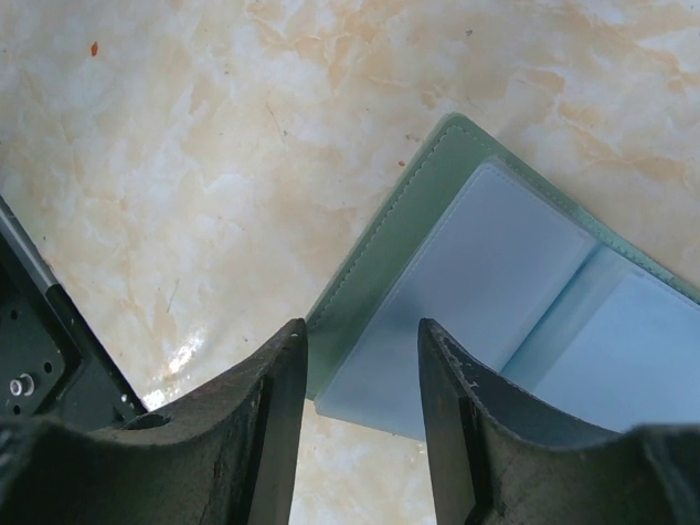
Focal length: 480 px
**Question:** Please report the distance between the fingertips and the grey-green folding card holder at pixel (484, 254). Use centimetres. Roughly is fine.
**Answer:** 4

